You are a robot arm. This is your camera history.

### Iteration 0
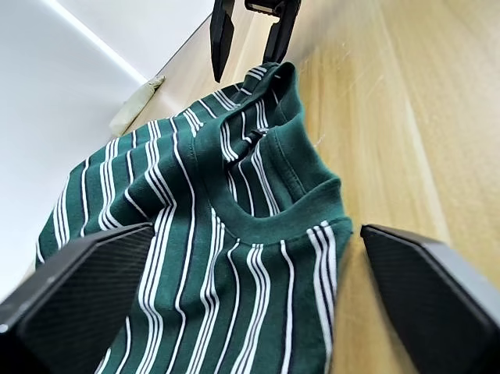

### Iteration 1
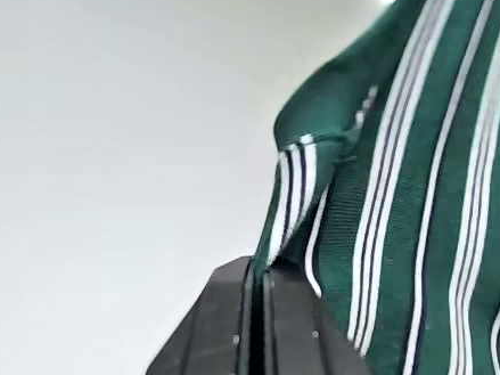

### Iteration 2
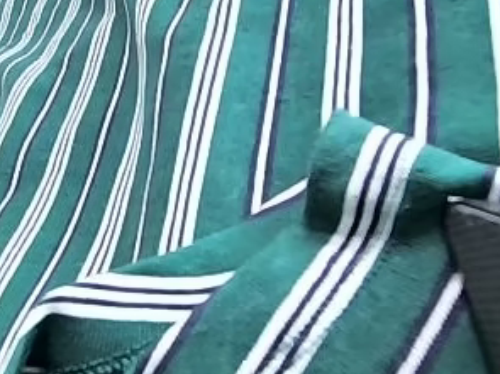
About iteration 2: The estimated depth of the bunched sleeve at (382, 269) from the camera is 10.5 centimetres.
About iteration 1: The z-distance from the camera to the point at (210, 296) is 7.0 centimetres.
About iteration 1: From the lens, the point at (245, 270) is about 7.9 centimetres away.
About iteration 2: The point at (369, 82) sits 13.2 centimetres from the camera.
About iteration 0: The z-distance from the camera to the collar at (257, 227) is 12.2 centimetres.
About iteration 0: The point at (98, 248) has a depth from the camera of 6.5 centimetres.
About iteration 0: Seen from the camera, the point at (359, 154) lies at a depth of 12.9 centimetres.
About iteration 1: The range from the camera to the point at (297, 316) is 6.4 centimetres.
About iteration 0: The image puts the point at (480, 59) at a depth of 11.1 centimetres.
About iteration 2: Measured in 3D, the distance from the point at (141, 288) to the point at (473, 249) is 7.5 centimetres.
